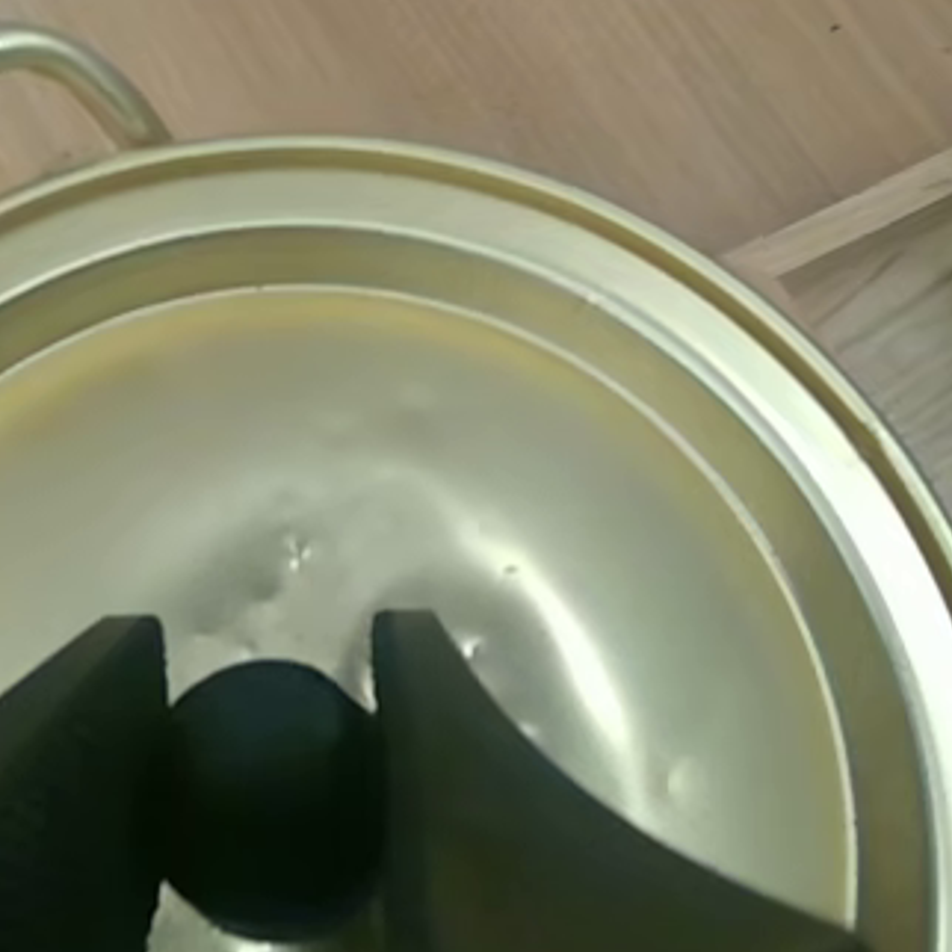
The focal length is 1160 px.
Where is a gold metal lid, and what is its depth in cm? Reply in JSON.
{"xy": [415, 424], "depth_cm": 14.8}
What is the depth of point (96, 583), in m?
0.142
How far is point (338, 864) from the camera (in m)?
0.113
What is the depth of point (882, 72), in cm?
25.3
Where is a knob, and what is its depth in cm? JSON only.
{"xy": [273, 823], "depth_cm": 11.3}
